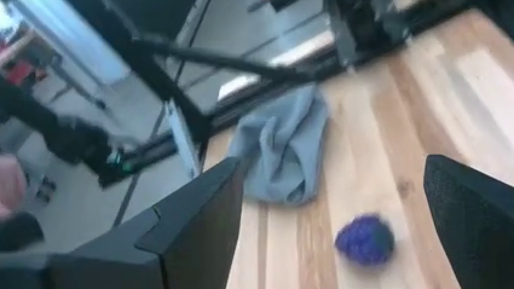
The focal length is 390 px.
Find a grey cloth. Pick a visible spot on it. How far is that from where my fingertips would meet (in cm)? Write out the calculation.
Where the fingertips would meet: pixel (335, 169), depth ≈ 10.9 cm
Grey cloth: pixel (276, 144), depth ≈ 54.1 cm
Ahead = object depth - fingertip depth = 54.1 - 10.9 = 43.2 cm
Right of the fingertips ≈ -3.9 cm
Down from the fingertips ≈ 3.9 cm
Total distance = √(ahead² + right² + down²) = √(43.2² + (-3.9)² + 3.9²) = 43.6 cm
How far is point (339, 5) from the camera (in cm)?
63.7
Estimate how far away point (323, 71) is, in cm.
69.4
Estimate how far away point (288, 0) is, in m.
1.027
